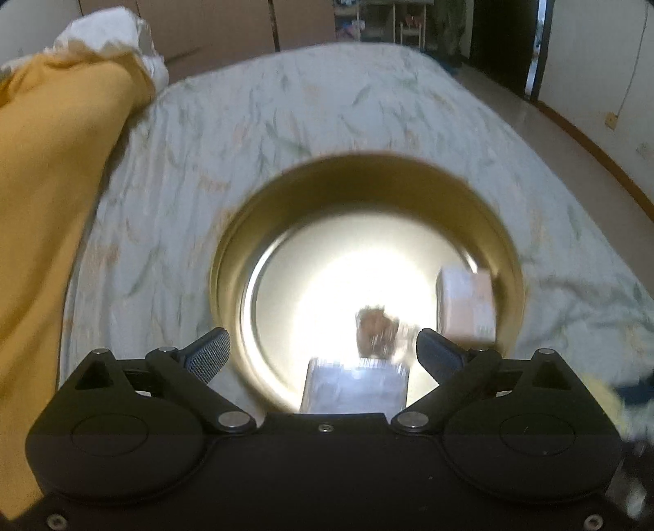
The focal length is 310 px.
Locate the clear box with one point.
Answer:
(356, 388)

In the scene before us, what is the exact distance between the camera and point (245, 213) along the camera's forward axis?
0.991 feet

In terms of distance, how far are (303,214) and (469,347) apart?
0.240 meters

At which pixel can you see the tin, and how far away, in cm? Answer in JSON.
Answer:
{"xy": [368, 184], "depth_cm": 35.3}

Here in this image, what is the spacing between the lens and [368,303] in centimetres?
30.9

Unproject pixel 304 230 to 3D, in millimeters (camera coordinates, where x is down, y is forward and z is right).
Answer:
(-34, 368, -25)

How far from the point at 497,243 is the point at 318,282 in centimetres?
19.1

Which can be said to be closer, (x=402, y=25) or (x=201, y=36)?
(x=201, y=36)

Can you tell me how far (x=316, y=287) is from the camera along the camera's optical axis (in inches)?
12.81

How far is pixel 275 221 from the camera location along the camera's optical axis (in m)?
0.349

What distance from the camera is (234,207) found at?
38.2 cm

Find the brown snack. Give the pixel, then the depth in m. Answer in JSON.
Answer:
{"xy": [374, 331], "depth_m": 0.271}

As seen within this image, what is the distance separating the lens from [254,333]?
0.984ft

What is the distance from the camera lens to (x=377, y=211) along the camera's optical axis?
371 mm

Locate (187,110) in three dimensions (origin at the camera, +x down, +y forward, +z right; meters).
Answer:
(-0.327, 0.572, -0.307)

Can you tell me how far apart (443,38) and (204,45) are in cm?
205.7

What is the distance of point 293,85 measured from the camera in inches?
22.73

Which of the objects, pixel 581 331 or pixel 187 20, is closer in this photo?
pixel 581 331

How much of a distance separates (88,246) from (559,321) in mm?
649

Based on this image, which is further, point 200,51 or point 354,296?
point 200,51
